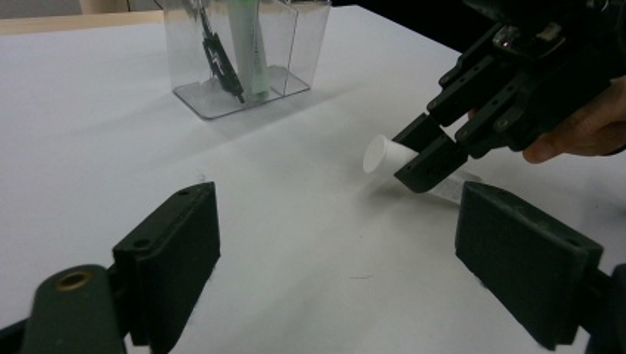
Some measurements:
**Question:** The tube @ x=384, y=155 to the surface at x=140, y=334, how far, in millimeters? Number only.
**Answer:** 168

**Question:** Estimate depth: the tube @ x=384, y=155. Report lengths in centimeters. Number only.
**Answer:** 21

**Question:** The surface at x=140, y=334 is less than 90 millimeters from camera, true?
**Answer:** Yep

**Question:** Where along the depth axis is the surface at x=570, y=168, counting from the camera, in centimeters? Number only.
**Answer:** 32

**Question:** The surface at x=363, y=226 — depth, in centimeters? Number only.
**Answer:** 21

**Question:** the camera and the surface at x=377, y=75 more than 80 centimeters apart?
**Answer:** Nope

